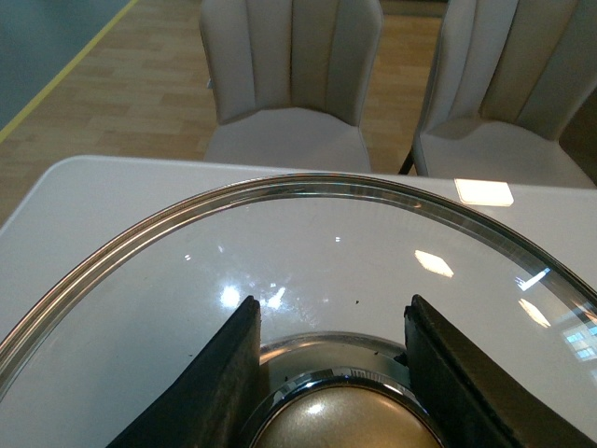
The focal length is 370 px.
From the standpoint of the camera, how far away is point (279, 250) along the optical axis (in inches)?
7.01

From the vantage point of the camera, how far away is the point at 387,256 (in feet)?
0.566

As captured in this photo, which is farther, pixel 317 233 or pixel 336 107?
pixel 336 107

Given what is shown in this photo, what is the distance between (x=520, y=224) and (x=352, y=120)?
72.4 cm

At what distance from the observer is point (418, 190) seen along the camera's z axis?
0.174 metres

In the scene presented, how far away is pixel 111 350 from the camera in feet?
0.511

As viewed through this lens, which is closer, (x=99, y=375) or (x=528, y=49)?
(x=99, y=375)

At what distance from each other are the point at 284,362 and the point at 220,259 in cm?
9.0

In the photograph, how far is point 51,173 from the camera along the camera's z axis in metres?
0.555

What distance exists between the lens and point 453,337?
8.0 cm

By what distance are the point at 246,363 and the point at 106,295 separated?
4.11 inches

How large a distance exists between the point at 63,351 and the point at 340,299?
0.120 metres

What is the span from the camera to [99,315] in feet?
0.510

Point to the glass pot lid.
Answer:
(308, 251)

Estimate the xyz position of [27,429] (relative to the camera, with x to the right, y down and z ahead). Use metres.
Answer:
(-0.095, 0.070, 0.130)

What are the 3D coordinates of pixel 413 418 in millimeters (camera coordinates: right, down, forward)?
(23, 38, 74)

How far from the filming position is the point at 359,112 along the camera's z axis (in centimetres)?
112.9

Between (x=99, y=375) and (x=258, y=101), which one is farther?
(x=258, y=101)
